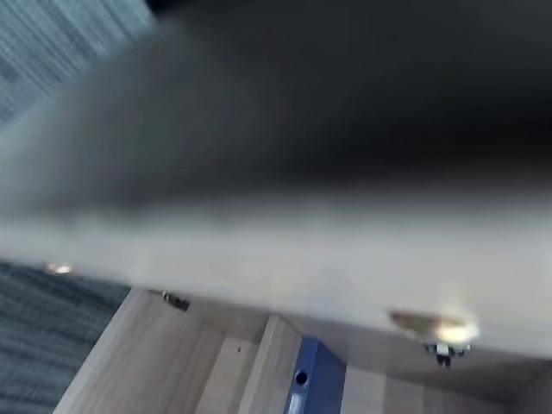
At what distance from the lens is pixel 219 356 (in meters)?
0.72

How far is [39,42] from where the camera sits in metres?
0.55

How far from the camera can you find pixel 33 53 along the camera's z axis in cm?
54.1

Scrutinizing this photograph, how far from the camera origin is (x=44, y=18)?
559 mm

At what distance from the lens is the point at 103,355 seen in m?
0.55

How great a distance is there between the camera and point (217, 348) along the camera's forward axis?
80.3 cm

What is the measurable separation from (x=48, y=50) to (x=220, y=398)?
0.91 metres

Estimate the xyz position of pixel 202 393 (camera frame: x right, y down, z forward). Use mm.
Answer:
(-233, 515, 749)

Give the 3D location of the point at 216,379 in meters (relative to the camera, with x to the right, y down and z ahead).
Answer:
(-0.178, 0.441, 0.698)

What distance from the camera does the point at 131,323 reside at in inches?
23.13

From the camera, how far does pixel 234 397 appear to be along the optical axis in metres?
0.66

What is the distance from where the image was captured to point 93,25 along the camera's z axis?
645mm

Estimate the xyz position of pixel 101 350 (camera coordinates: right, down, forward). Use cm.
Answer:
(-39.1, 29.3, 55.8)
